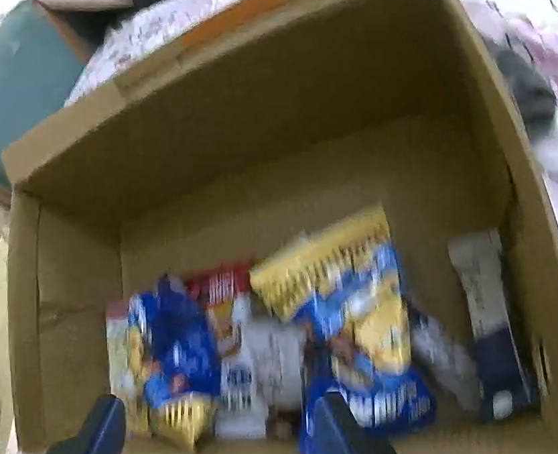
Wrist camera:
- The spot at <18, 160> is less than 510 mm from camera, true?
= yes
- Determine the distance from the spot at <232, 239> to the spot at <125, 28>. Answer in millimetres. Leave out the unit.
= 699
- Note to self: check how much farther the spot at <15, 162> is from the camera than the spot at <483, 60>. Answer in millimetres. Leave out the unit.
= 126
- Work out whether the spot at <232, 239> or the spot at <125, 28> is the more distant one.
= spot at <125, 28>
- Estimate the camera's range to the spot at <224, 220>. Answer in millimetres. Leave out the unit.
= 275
